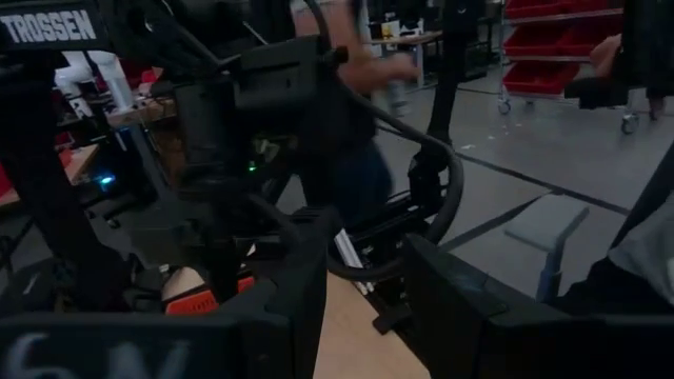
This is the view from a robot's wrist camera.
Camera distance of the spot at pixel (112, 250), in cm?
49.0
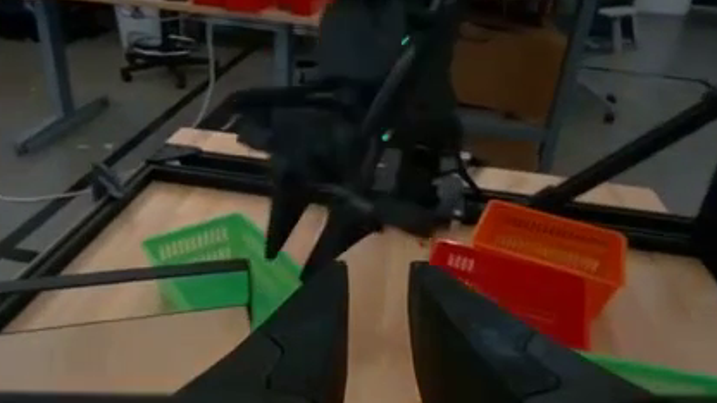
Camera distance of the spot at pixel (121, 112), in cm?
314.4
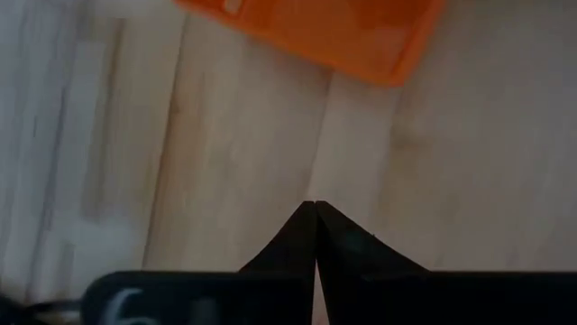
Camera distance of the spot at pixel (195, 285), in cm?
3.4
